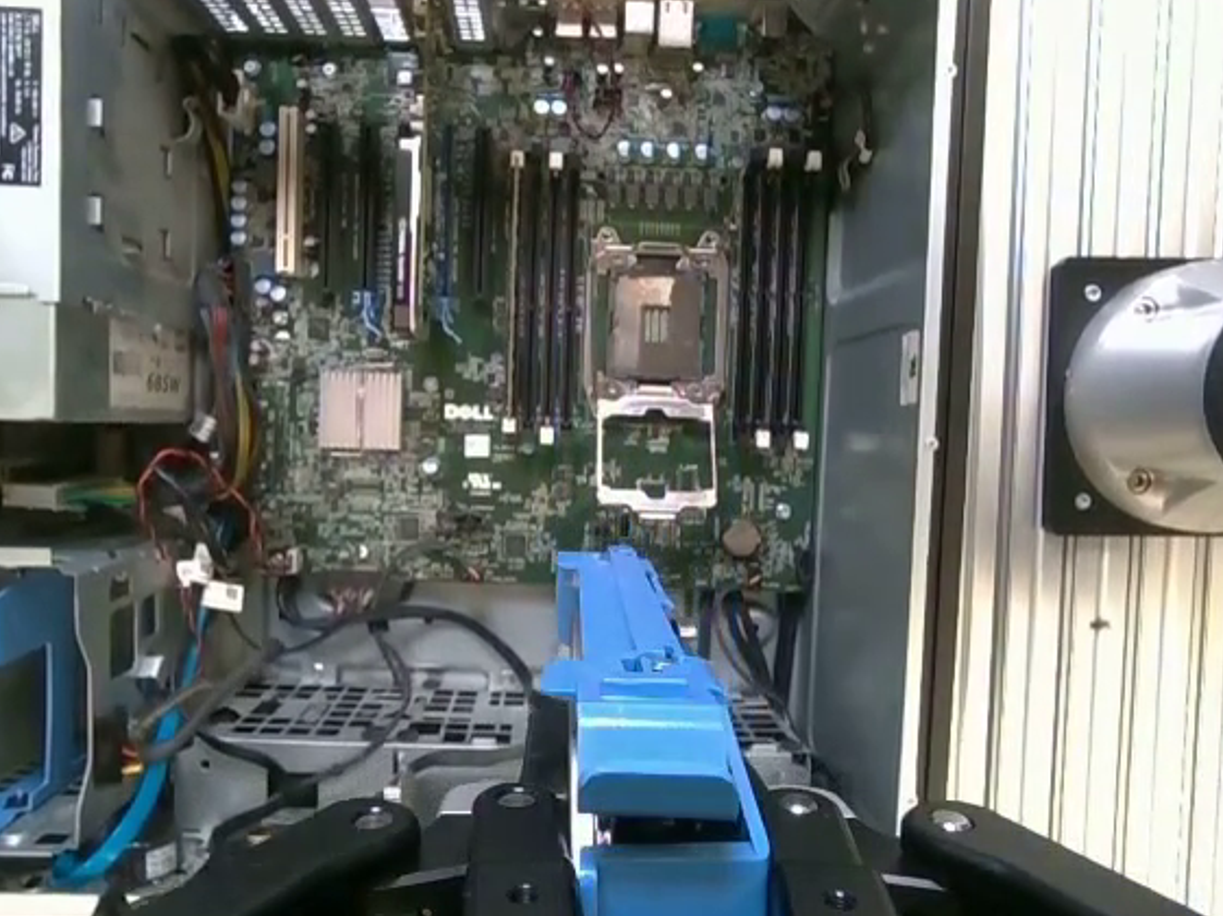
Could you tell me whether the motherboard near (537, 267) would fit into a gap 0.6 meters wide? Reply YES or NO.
YES
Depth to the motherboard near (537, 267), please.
About 46.5 centimeters from the camera.
